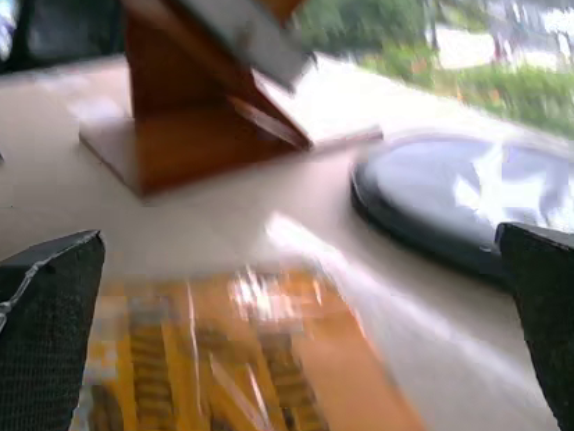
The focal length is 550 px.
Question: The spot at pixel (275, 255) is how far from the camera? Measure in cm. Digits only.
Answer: 37.1

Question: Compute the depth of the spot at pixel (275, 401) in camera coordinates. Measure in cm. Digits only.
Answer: 24.2

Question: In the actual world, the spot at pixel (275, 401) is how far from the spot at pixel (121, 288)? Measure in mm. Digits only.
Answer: 112

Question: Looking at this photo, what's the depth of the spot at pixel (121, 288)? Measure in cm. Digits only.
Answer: 30.1

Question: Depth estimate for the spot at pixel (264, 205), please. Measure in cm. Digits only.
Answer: 42.6

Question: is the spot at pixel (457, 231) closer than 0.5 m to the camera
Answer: Yep

